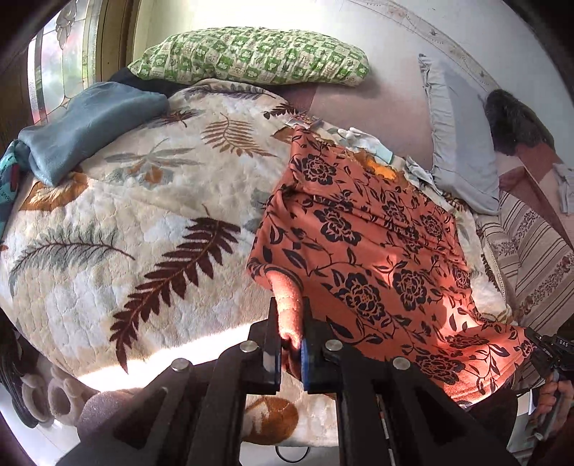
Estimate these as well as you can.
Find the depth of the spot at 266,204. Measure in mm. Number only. 315
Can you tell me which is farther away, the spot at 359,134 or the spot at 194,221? spot at 359,134
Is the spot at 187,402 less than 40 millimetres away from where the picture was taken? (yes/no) No
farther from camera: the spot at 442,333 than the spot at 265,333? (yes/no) Yes
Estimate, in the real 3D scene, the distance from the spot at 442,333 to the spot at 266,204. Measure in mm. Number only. 347
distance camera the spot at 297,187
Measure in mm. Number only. 332
